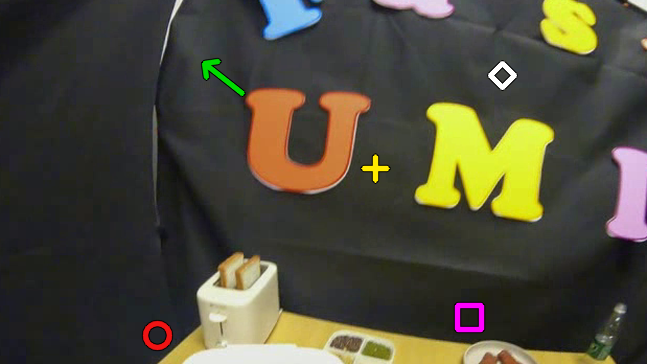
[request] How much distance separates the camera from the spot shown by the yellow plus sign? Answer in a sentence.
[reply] The distance between the lens and the spot shown by the yellow plus sign is 791 mm.
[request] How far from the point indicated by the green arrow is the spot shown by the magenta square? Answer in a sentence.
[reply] The spot shown by the magenta square and the point indicated by the green arrow are 1054 mm apart.
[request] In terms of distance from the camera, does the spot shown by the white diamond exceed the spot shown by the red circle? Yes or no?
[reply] No
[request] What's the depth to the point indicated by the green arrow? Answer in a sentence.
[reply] From where the picture was taken, the point indicated by the green arrow is about 833 mm away.
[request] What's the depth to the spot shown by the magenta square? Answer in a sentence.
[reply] The spot shown by the magenta square has a depth from the camera of 737 mm.
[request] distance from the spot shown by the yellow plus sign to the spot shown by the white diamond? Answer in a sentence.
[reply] The 3D distance between the spot shown by the yellow plus sign and the spot shown by the white diamond comes to 426 mm.
